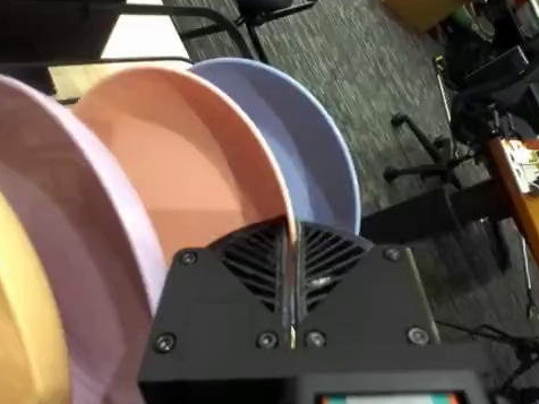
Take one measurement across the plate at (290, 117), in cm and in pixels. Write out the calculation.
Physical size ~ 12.5 cm
Edge pixels: (234, 58), (358, 229)
Size in the image = sqrt((358 - 234)**2 + (229 - 58)**2) = 211 px
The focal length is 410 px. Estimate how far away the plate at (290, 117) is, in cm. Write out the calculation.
Depth = focal length * physical size / size in the image = 410 * 12.5 / 211 = 24.3 cm
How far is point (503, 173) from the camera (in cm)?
113.6
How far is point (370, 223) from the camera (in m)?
1.57
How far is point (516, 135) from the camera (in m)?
1.20
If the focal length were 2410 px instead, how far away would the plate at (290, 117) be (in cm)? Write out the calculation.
Depth = focal length * physical size / size in the image = 2410 * 12.5 / 211 = 142.8 cm
